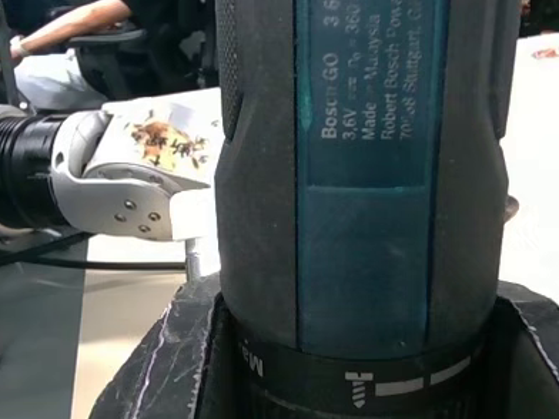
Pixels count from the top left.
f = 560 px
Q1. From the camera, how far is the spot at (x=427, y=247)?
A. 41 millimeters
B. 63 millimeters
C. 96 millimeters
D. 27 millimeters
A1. B. 63 millimeters

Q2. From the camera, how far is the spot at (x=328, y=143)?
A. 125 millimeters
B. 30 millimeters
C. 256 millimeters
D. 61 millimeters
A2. D. 61 millimeters

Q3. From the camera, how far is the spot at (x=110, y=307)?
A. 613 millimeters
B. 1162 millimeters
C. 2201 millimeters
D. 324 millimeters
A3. D. 324 millimeters

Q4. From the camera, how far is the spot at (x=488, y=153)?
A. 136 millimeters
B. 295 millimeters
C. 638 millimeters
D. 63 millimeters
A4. D. 63 millimeters

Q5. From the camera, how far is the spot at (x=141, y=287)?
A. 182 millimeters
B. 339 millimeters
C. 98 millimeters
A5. B. 339 millimeters

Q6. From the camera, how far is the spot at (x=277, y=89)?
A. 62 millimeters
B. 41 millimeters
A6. A. 62 millimeters

